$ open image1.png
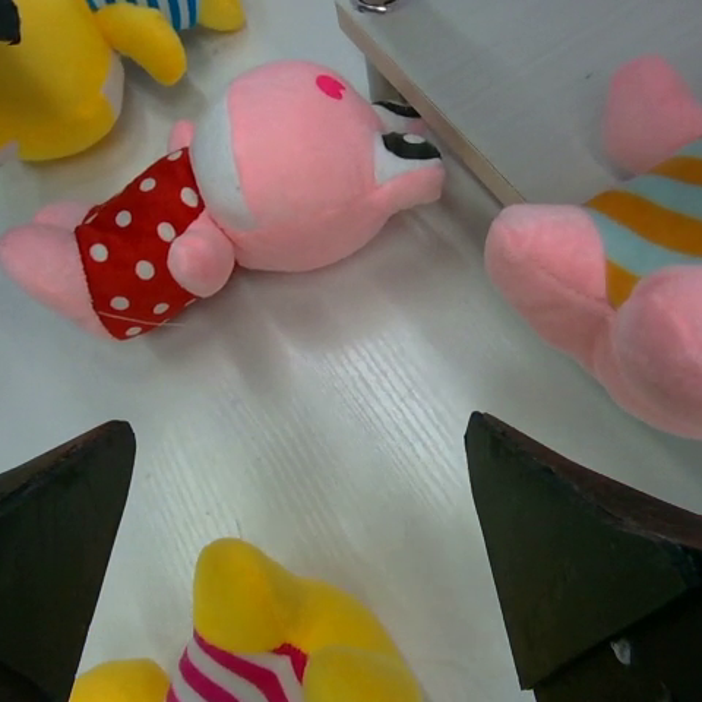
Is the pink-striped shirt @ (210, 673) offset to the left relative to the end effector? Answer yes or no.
Yes
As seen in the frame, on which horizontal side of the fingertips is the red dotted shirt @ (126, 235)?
left
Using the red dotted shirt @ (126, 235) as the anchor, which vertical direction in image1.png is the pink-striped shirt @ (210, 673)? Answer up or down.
down
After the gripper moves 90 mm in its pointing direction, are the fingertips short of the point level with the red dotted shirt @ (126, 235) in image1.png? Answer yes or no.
Yes
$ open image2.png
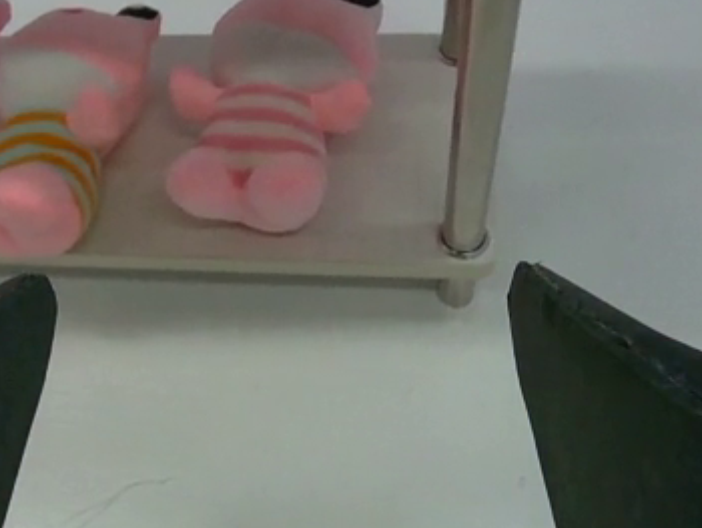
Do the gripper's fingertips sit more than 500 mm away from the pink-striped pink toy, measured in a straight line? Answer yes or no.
No
